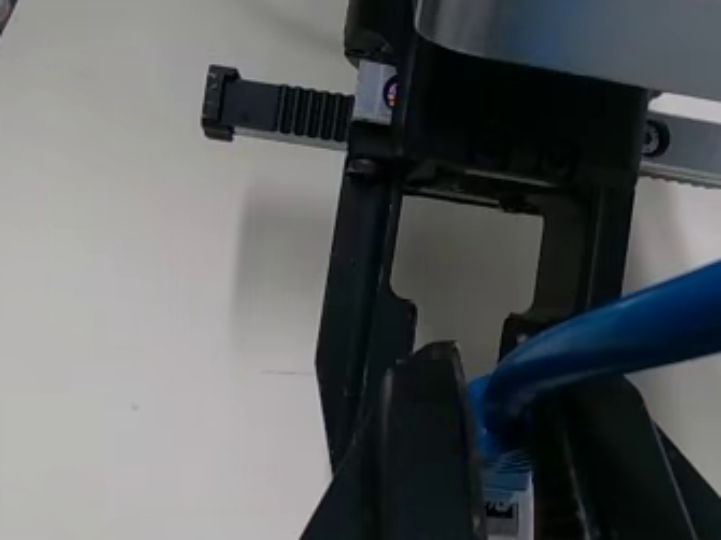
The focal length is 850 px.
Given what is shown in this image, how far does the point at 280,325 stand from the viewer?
175 mm

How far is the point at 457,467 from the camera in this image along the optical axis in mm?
69

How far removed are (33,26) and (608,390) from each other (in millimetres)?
190

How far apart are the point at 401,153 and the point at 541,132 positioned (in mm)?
21

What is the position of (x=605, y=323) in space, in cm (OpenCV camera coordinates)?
(1.9, 0.4, 6.4)

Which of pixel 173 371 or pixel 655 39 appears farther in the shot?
pixel 173 371

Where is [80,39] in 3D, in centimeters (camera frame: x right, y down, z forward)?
(-7.0, -5.8, 21.7)

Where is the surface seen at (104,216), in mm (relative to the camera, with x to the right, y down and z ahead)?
(-56, -12, 190)

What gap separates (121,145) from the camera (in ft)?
0.656

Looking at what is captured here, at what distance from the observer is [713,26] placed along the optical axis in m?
0.077

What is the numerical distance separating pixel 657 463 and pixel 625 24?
1.58 inches

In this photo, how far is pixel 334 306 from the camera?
13.7cm

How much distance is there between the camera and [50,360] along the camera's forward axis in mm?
172

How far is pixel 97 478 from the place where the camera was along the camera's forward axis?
0.524ft

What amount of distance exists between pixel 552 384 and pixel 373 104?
6.9 centimetres

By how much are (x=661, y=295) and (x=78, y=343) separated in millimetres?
139

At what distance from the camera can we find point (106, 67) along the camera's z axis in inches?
8.35

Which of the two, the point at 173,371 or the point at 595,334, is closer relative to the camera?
the point at 595,334

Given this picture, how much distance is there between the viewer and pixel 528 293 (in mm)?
179

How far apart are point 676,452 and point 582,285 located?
0.063 metres
